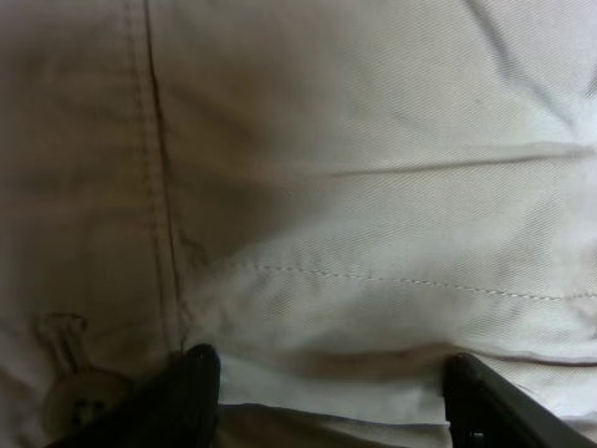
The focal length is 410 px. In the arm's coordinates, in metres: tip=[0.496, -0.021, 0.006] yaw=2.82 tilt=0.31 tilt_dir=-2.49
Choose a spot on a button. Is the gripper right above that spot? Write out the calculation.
Button: pixel (72, 401)
Going straight down, the gripper lands at: (329, 364)
Gap right in the picture ≈ -0.059 m
Gap up in the picture ≈ -0.006 m
Picture right, in the arm's axes = (cos(yaw), sin(yaw)) = (cos(2.82), sin(2.82)) = (-0.949, 0.316)
Picture up, in the arm's axes = (-sin(yaw), cos(yaw)) = (-0.316, -0.949)
Move = gap right × picture right + gap up × picture up = -0.059 × (-0.949, 0.316) + (-0.006) × (-0.316, -0.949) = (0.058, -0.013) m
Target = tip + move = (0.496, -0.021) + (0.058, -0.013) = (0.554, -0.034) m
Distance to move = √(0.058² + (-0.013)²) = 0.059 m
Lined up (within 0.02 m)? 0.059 ≥ 0.02, so no
